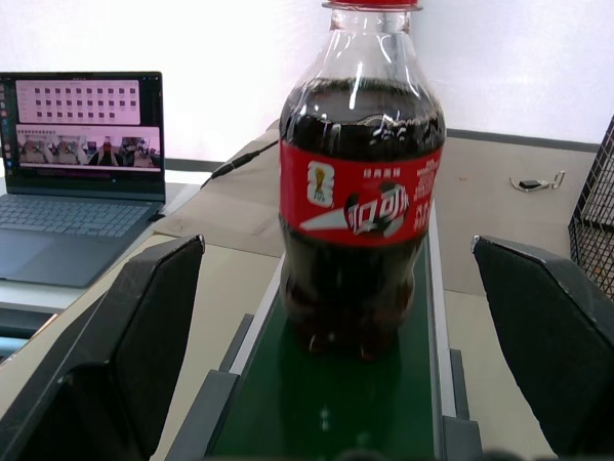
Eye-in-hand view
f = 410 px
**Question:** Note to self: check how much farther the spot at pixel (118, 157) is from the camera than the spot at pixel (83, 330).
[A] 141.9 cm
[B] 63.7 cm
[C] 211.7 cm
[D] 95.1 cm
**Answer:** [B]

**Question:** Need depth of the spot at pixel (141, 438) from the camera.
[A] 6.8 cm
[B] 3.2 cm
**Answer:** [A]

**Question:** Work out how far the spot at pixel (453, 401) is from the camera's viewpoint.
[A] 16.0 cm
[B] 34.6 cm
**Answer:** [A]

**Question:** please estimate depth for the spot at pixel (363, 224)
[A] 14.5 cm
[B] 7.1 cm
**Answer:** [A]

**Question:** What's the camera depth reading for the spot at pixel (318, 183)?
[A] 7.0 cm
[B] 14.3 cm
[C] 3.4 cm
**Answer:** [B]

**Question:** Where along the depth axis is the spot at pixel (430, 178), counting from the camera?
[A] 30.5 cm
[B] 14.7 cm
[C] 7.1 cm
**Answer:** [B]

